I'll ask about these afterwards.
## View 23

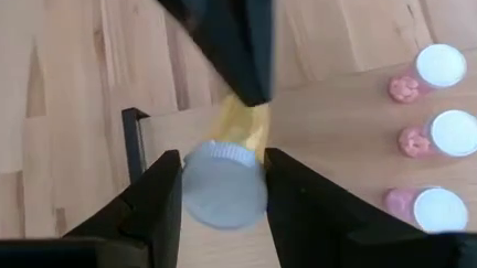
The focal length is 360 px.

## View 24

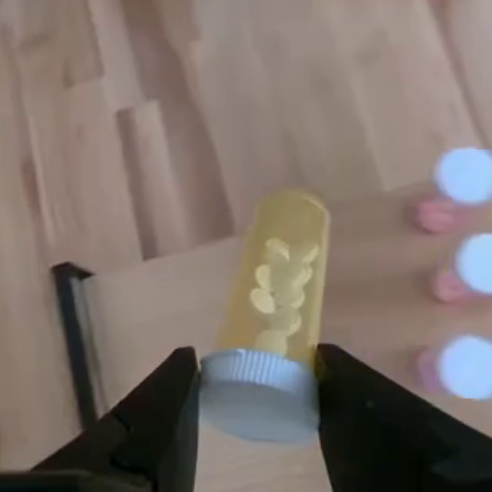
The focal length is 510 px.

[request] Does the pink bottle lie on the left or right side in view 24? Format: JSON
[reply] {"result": "right"}
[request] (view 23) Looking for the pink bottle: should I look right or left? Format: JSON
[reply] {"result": "right"}
